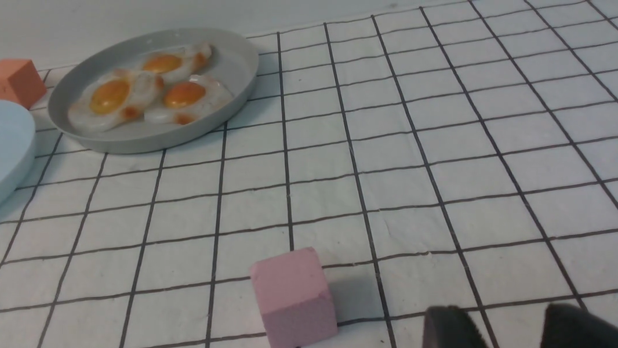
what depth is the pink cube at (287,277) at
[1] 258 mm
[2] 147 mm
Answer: [1]
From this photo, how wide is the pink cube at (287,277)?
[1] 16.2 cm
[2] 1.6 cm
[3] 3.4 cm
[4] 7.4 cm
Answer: [3]
